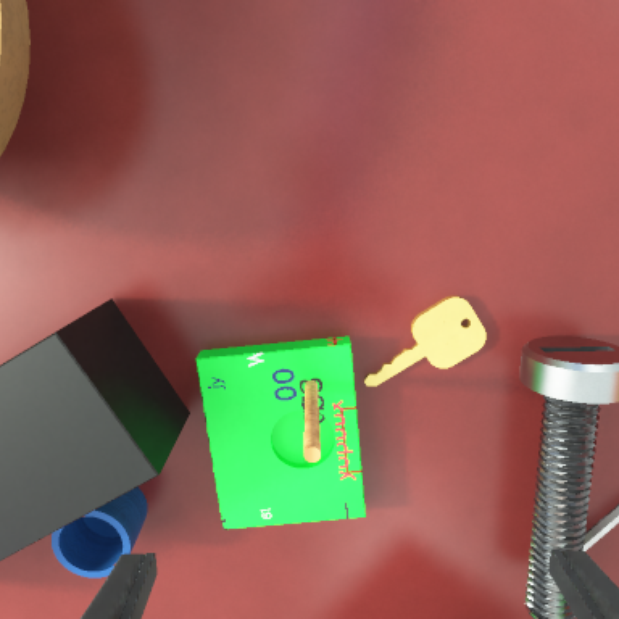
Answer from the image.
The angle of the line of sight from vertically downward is 14 deg.
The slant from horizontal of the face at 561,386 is 39 deg.
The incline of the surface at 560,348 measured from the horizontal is 90 deg.
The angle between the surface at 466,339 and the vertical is 90 deg.
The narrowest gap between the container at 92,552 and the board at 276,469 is 1.3 in.
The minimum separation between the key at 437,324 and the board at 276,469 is 0.2 in.
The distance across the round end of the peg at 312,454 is 0.2 in.
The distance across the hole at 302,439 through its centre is 1.0 in.
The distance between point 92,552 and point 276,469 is 3.4 in.
